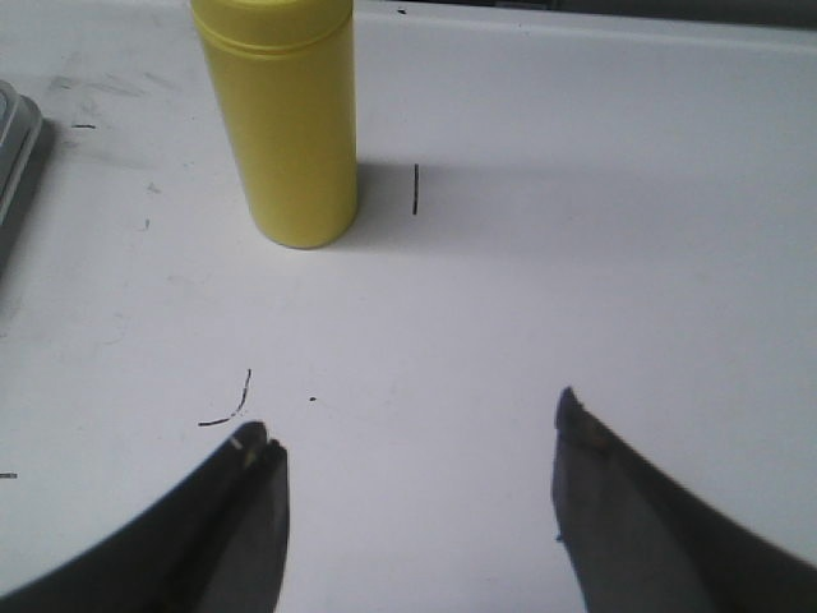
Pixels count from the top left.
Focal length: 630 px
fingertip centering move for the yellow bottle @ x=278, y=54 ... left by 0.051 m, then up by 0.071 m
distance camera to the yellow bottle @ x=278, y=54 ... 0.234 m
